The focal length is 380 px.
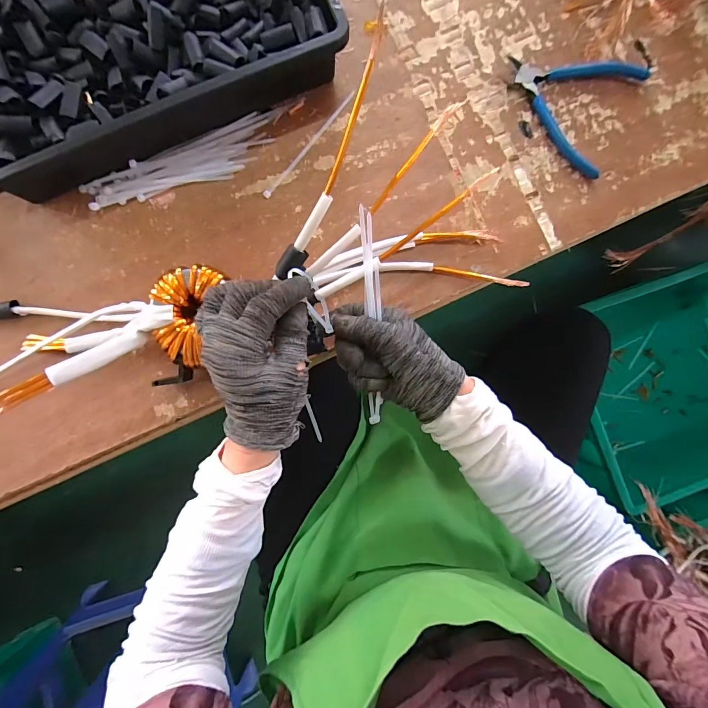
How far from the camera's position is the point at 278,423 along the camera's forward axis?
0.28 m

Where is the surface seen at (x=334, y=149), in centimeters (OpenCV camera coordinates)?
(-2.1, -21.7, 39.7)

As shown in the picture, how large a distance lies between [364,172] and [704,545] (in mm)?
904

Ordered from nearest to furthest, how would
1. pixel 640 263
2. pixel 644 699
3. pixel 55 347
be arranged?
pixel 644 699 < pixel 55 347 < pixel 640 263

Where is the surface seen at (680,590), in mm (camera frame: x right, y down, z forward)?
(235, 170, 270)

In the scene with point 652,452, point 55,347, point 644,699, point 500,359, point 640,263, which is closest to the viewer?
point 644,699

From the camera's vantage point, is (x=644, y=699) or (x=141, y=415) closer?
(x=644, y=699)

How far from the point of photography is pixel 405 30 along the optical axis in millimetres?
406

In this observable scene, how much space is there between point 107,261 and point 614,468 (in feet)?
2.94

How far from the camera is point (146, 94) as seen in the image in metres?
0.35

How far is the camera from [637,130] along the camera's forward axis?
15.69 inches

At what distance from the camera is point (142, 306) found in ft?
1.12

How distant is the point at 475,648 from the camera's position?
0.802 feet

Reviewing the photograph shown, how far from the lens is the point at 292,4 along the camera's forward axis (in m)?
0.36

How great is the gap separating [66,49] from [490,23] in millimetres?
427

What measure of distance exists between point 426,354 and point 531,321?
424 millimetres

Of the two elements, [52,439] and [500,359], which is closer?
[52,439]

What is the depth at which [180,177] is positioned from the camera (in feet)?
1.29

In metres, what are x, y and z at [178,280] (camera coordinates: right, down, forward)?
(-0.157, -0.066, 0.336)

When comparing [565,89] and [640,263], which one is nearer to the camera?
[565,89]

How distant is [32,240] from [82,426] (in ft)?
0.65

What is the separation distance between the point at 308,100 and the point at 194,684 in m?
0.53

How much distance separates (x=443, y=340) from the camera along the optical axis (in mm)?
1178
